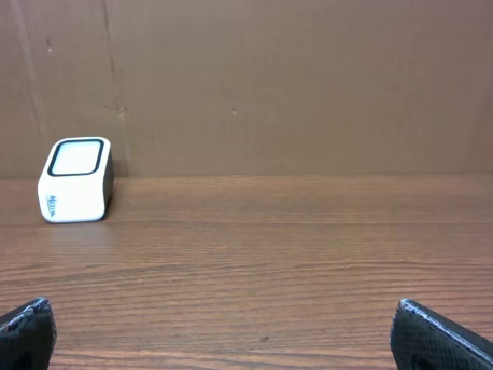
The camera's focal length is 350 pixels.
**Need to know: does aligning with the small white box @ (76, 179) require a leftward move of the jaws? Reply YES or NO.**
YES.

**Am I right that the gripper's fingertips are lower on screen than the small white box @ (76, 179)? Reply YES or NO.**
YES.

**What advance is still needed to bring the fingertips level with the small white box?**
37.3 cm.

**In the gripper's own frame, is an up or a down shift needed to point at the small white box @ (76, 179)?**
Down.

